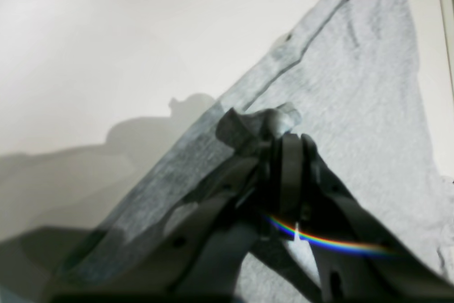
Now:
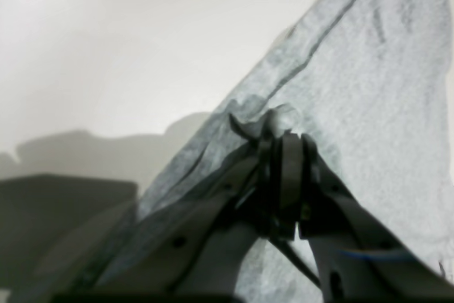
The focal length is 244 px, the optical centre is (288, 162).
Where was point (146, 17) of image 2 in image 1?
[187, 33]
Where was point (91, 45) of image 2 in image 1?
[154, 52]
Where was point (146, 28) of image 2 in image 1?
[187, 41]
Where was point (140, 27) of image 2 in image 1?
[183, 40]
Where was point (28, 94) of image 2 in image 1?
[117, 83]
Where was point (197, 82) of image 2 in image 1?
[221, 78]
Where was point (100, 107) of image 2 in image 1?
[159, 94]
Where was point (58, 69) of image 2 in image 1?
[135, 68]
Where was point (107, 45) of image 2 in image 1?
[163, 52]
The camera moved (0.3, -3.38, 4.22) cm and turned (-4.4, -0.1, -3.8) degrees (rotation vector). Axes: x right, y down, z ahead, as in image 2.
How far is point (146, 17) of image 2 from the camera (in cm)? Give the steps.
Match in image 1: (187, 33)
Lens distortion: small
Without the rotation = (187, 33) rotated by (4.4, 0.1, 3.8) degrees = (193, 1)
Disparity in x = 193 - 146 = 47 px
Pixels from centre = 193 - 288 = -95 px
Depth = (focal length · move right - pixels from centre · move ahead) / disparity = (244 · 0.3 - (-95) · 4.22) / 47 = (73.2 - (-400.9)) / 47 = 474.1 / 47 = 10.1 cm
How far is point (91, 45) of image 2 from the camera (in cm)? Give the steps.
Match in image 1: (154, 52)
Lens distortion: small
Without the rotation = (154, 52) rotated by (4.4, 0.1, 3.8) degrees = (158, 20)
Disparity in x = 158 - 91 = 67 px
Pixels from centre = 158 - 288 = -130 px
Depth = (focal length · move right - pixels from centre · move ahead) / disparity = (244 · 0.3 - (-130) · 4.22) / 67 = (73.2 - (-548.6)) / 67 = 621.8 / 67 = 9.3 cm
